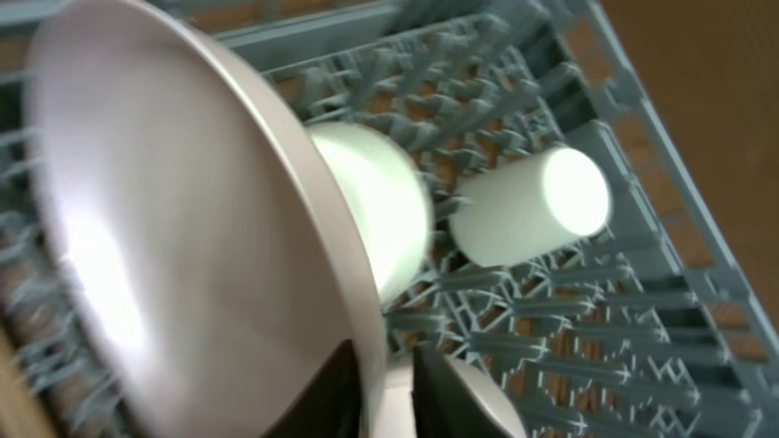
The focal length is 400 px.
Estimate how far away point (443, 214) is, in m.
0.302
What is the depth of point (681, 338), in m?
0.401
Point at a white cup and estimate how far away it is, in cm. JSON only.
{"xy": [537, 206], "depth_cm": 23.9}
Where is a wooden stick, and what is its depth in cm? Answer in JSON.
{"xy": [20, 406], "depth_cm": 19.2}
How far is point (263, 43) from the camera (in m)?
0.258
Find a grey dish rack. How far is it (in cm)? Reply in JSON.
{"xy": [593, 329], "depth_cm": 35.6}
